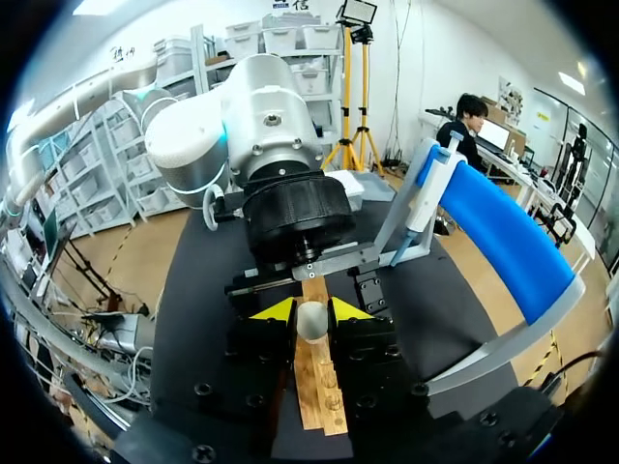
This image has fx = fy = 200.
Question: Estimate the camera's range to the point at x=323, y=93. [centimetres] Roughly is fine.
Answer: 148cm.

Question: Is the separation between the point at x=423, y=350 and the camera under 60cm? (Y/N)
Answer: Y.

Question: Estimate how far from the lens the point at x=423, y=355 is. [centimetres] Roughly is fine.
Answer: 26cm.

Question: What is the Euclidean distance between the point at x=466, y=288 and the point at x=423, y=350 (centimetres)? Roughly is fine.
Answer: 18cm.

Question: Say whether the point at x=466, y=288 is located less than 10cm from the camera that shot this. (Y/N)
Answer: N.

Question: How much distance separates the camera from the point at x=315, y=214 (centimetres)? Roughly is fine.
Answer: 10cm.

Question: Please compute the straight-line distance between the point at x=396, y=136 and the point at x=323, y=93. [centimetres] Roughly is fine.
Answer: 133cm.

